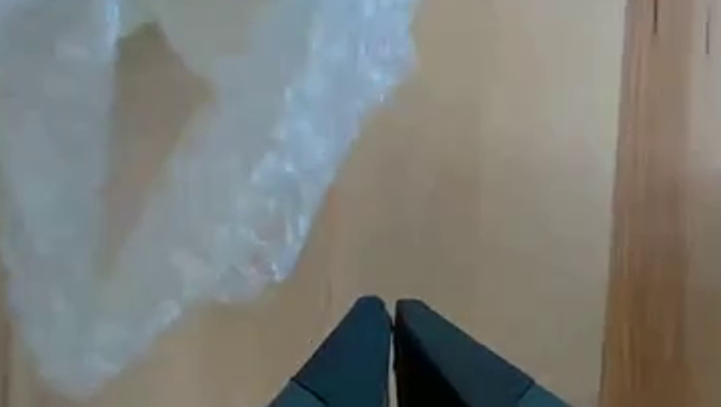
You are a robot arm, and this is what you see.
Prompt: Do you have the wrap in sight? Reply YES or NO.
Response: YES

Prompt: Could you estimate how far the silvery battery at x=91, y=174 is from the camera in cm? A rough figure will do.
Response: not visible

